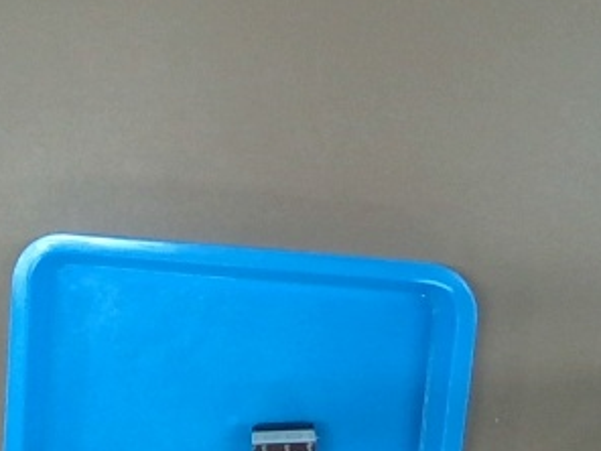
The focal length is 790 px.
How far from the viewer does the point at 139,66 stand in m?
0.59

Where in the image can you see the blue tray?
(114, 415)

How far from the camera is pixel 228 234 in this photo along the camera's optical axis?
0.59 metres

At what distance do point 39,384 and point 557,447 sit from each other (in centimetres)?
39.4

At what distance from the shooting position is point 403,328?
1.938 ft

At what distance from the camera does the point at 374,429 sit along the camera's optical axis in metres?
0.59

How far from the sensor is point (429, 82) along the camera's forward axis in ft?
1.95

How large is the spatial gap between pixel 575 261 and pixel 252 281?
0.24 meters

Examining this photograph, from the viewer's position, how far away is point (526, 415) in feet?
1.95

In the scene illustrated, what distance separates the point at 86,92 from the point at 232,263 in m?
0.17

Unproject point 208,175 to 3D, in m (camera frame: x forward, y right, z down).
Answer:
(0.588, -0.069, -0.036)

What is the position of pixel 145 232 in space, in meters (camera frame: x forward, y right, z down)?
(0.586, -0.117, 0.006)

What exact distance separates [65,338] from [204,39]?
245mm

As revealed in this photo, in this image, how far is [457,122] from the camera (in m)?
0.60

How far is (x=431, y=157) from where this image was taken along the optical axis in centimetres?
59.5
